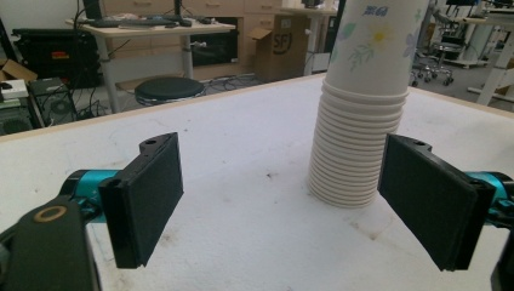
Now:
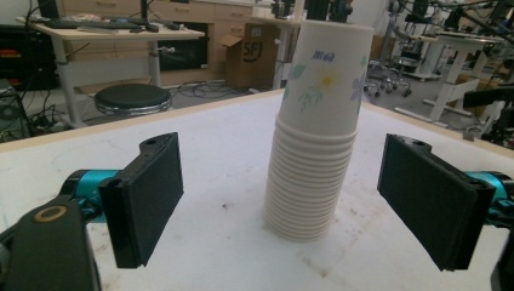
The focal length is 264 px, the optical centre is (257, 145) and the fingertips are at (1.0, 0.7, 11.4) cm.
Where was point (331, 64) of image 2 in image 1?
[384, 19]
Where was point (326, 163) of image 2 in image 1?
[376, 124]
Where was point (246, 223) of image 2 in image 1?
[291, 191]
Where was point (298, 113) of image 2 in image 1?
[348, 73]
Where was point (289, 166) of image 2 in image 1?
[336, 129]
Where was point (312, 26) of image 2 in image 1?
out of view
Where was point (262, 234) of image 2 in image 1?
[308, 200]
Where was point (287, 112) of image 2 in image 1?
[336, 73]
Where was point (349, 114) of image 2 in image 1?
[401, 72]
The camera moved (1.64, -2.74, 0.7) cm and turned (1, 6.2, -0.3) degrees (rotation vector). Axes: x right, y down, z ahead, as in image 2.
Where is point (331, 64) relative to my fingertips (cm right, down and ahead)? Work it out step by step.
In image 1: (384, 19)
Lens distortion: small
With the camera's turn undone = (384, 19) rotated by (-1, -6.2, 0.3) degrees = (350, 31)
Parallax in y = 31 − 64 = -33 px
Pixels from centre = 31 − 145 = -114 px
Depth = (focal length × move down − pixels from centre × move ahead) ÷ parallax = (264 × (-2.74) − (-114) × 0.7) ÷ (-33) = (-723.36 − (-79.8)) ÷ (-33) = -643.56 ÷ (-33) = 19.5 cm
Right of the camera = (x − centre x) × depth ÷ focal length = (331 − 257) × 19.5 ÷ 264 = 5.5 cm
Down from the camera = (y − centre y) × depth ÷ focal length = (64 − 145) × 19.5 ÷ 264 = -6.0 cm
Offset = (right, down, depth) − fingertips = (5.5, -6.0, 19.5) − (1.0, 0.7, 11.4) = (4.5, -6.7, 8.1) cm
Between the fingers? no
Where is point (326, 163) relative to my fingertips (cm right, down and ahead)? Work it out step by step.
In image 1: (376, 124)
Lens distortion: small
With the camera's turn undone = (376, 124) rotated by (-1, -6.2, 0.3) degrees = (343, 130)
Parallax in y = 130 − 163 = -33 px
Pixels from centre = 130 − 145 = -15 px
Depth = (focal length × move down − pixels from centre × move ahead) ÷ parallax = (264 × (-2.74) − (-15) × 0.7) ÷ (-33) = (-723.36 − (-10.5)) ÷ (-33) = -712.86 ÷ (-33) = 21.6 cm
Right of the camera = (x − centre x) × depth ÷ focal length = (326 − 257) × 21.6 ÷ 264 = 5.6 cm
Down from the camera = (y − centre y) × depth ÷ focal length = (163 − 145) × 21.6 ÷ 264 = 1.5 cm
Offset = (right, down, depth) − fingertips = (5.6, 1.5, 21.6) − (1.0, 0.7, 11.4) = (4.6, 0.8, 10.2) cm
Between the fingers? no
